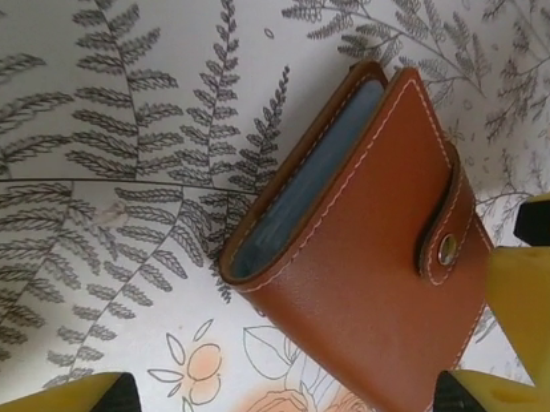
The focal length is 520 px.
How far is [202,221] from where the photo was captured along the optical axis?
0.124 meters

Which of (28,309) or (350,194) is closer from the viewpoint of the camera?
(28,309)

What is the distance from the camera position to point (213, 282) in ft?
0.425

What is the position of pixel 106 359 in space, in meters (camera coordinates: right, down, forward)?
(-0.037, 0.034, 0.114)

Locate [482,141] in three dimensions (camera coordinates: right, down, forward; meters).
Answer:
(0.084, -0.026, 0.209)

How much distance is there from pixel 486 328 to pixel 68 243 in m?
0.214

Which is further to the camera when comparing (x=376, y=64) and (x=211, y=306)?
(x=376, y=64)

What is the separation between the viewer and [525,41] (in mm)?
217

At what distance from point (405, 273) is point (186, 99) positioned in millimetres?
80

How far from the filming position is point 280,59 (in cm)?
13.0

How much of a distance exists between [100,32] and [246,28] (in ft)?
0.117

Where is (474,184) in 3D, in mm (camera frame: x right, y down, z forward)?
(82, -9, 212)

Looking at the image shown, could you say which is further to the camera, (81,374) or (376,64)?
(376,64)

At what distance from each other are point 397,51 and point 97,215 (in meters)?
0.105

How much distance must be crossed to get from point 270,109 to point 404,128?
0.117 ft

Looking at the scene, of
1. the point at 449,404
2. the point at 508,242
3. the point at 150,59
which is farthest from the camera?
the point at 508,242

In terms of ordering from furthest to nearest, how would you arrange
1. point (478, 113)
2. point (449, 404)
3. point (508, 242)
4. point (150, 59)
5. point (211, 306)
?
point (508, 242), point (478, 113), point (211, 306), point (150, 59), point (449, 404)

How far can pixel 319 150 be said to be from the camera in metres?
0.136

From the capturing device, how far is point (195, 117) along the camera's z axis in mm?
116

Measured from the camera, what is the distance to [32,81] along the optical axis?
3.63 inches

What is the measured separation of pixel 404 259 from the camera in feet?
0.486

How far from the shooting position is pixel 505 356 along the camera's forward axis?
0.276 m
